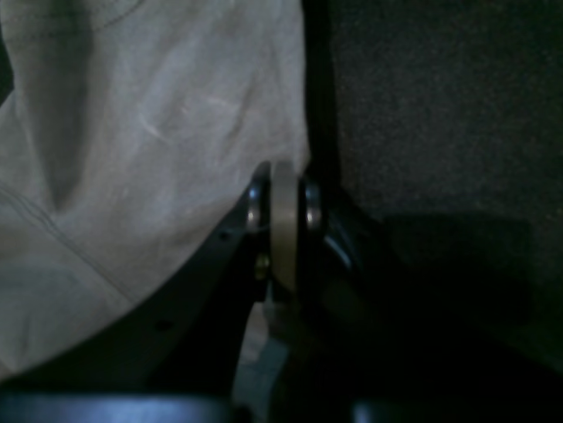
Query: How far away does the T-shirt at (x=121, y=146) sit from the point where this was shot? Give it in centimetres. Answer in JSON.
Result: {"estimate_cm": 14.1}
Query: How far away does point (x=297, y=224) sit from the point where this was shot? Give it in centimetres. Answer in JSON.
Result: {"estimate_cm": 9.2}
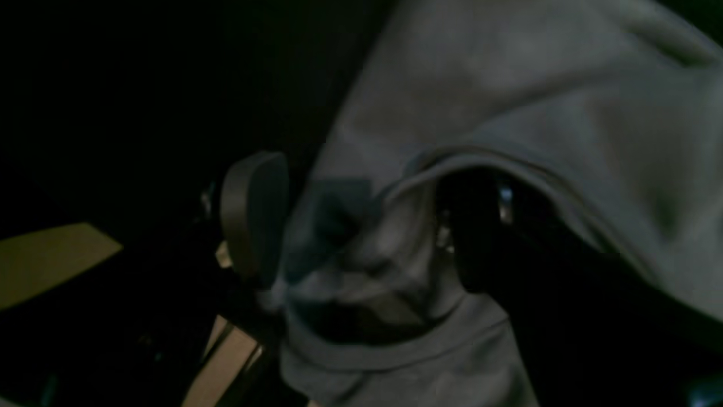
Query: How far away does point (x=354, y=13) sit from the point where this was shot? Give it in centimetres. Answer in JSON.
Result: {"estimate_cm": 14.0}
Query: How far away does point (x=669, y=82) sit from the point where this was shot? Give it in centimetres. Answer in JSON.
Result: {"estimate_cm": 12.2}
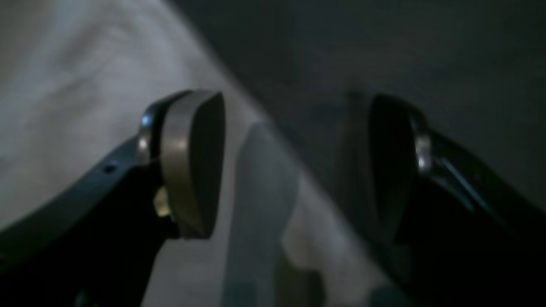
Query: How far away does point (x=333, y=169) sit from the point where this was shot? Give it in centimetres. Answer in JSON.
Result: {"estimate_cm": 13.7}
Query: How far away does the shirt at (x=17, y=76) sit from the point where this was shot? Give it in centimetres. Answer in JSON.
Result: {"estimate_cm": 19.0}
